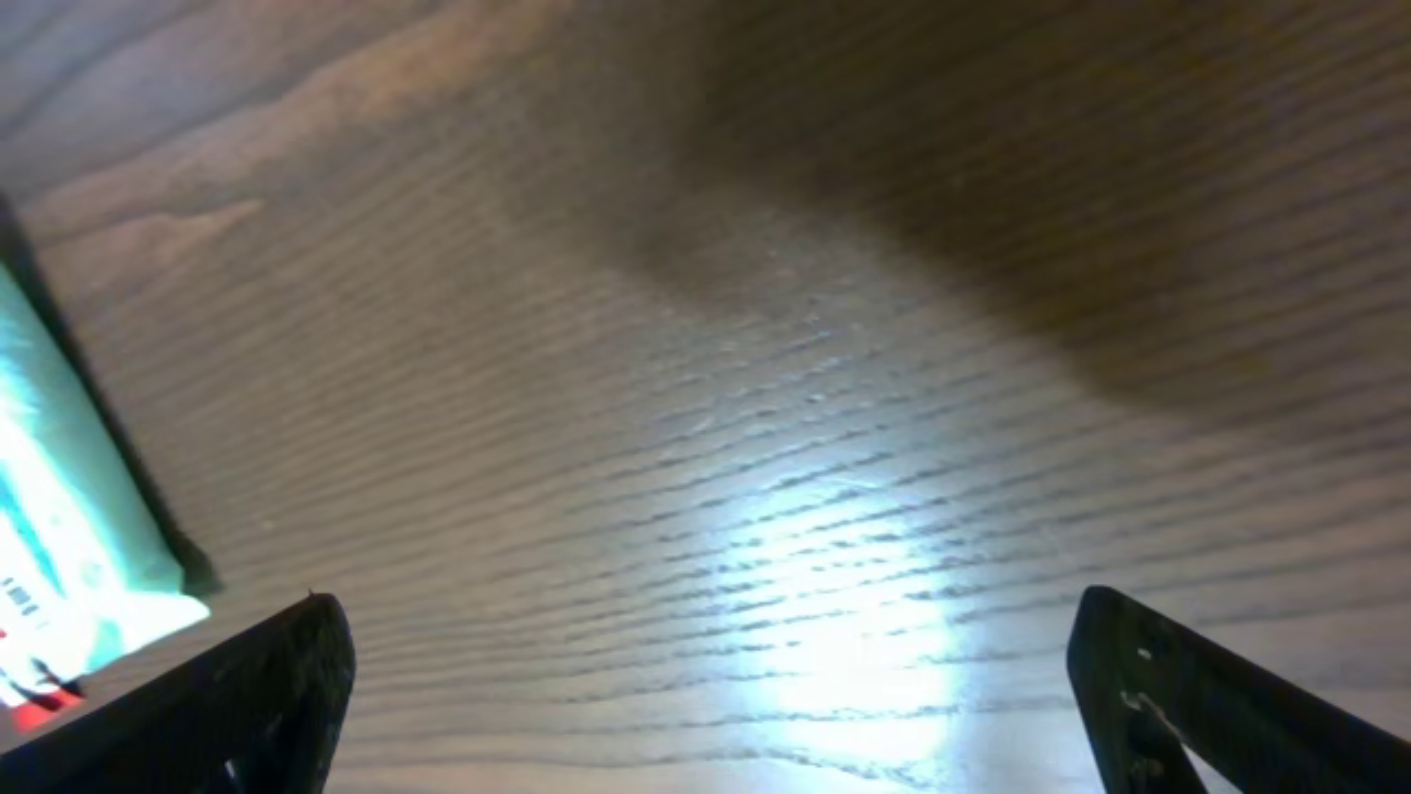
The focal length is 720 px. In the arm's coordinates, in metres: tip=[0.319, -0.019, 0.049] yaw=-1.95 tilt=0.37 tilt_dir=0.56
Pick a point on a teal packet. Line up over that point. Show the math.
Teal packet: at (95, 603)
Spot straight below the gripper: (788, 497)
Offset right in the image ≈ -0.204 m
Offset up in the image ≈ -0.053 m
Image right, in the arm's axes = (cos(yaw), sin(yaw)) = (cos(-1.95), sin(-1.95)) = (-0.370, -0.929)
Image up, in the arm's axes = (-sin(yaw), cos(yaw)) = (0.929, -0.370)
Move = offset right × image right + offset up × image up = -0.204 × (-0.370, -0.929) + (-0.053) × (0.929, -0.370) = (0.026, 0.209) m
New position = tip + move = (0.319, -0.019) + (0.026, 0.209) = (0.345, 0.190) m
Length of the move = √(0.026² + 0.209²) = 0.211 m
Lined up before the move (within 0.02 m)? 0.211 ≥ 0.02, so no
